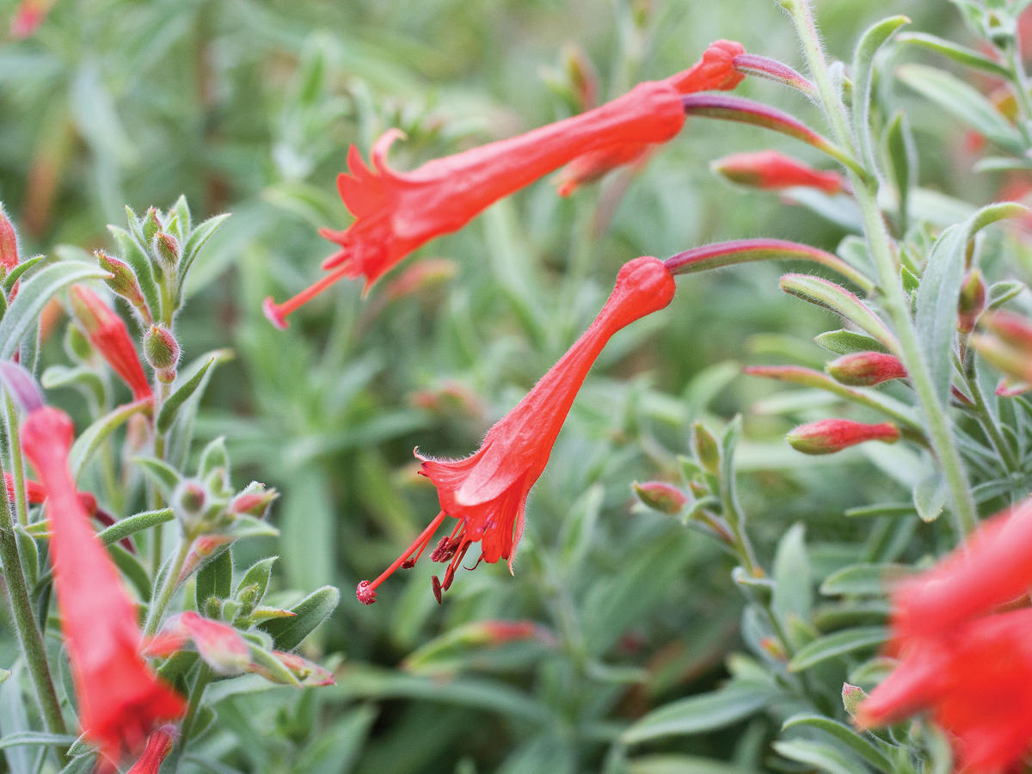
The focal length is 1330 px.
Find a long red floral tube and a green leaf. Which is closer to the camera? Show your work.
Long red floral tube: at (494, 172), depth ≈ 10.0 cm
Green leaf: at (698, 713), depth ≈ 12.6 cm
Depths: 10.0 < 12.6
Closer: long red floral tube
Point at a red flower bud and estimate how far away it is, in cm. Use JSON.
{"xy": [775, 171], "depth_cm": 12.5}
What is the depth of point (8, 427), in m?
0.10
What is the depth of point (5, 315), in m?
0.09
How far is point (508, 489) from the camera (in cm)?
10.0
